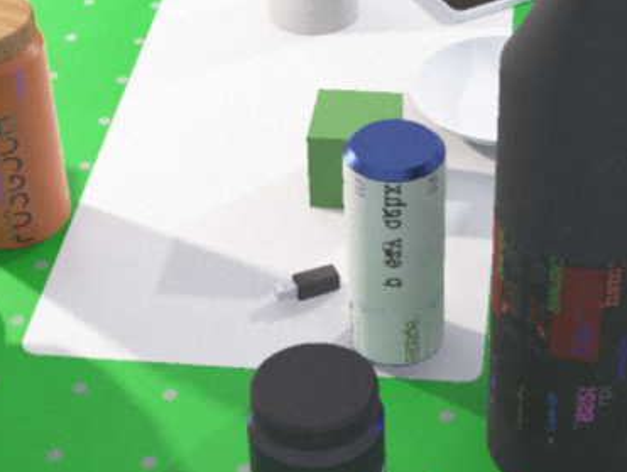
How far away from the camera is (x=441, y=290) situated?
0.894m

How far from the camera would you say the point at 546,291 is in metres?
0.751

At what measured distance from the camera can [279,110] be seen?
1.110m

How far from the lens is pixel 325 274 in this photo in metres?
0.956

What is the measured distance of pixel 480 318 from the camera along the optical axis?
37.00 inches

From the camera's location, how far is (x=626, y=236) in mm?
724

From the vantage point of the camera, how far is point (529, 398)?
798 millimetres

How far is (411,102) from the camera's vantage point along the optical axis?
1112 millimetres
